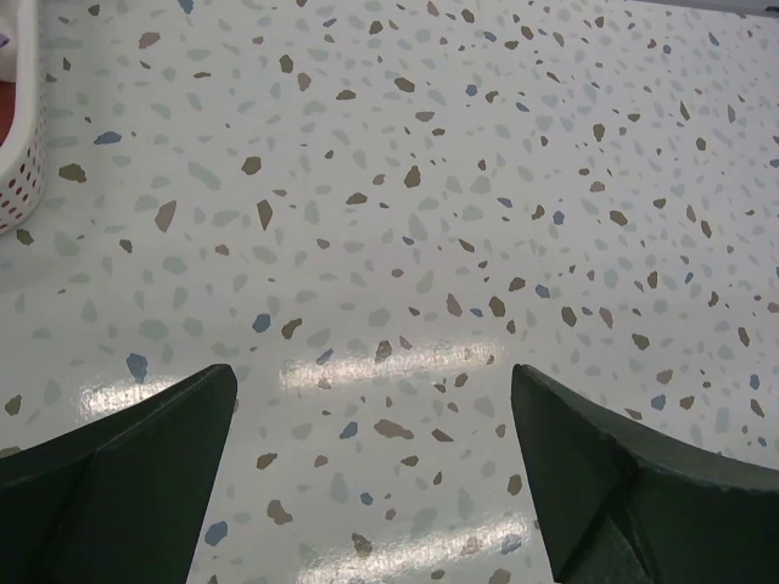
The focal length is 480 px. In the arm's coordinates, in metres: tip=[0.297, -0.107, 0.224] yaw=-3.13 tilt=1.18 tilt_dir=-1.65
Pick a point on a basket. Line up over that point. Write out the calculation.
Basket: at (22, 151)
Spot straight below the gripper: (314, 422)
Gap right in the image ≈ -0.179 m
Gap up in the image ≈ 0.139 m
Image right, in the arm's axes = (cos(yaw), sin(yaw)) = (cos(-3.13), sin(-3.13)) = (-1.000, -0.012)
Image up, in the arm's axes = (-sin(yaw), cos(yaw)) = (0.012, -1.000)
Move = gap right × image right + gap up × image up = -0.179 × (-1.000, -0.012) + 0.139 × (0.012, -1.000) = (0.181, -0.137) m
Goal = tip + move = (0.297, -0.107) + (0.181, -0.137) = (0.478, -0.244) m
Length of the move = √(0.181² + (-0.137)²) = 0.227 m
Lined up to begin with (within 0.02 m)? 0.227 ≥ 0.02, so no
